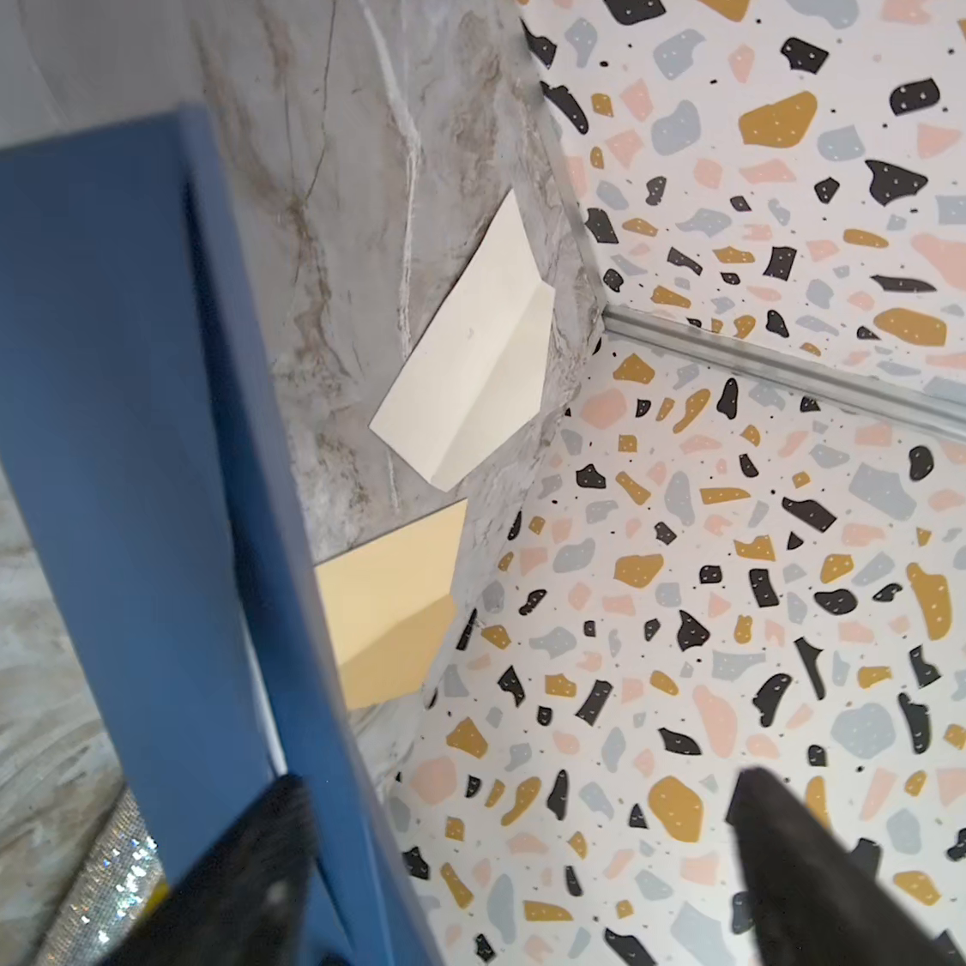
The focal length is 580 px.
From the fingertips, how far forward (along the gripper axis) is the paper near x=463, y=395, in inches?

16.6 in

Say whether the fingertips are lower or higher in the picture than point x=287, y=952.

Higher

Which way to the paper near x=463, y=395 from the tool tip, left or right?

Left

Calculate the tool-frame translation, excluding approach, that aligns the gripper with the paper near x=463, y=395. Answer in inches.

Left by 2.1 in / down by 3.4 in

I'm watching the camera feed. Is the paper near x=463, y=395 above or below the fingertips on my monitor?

Above

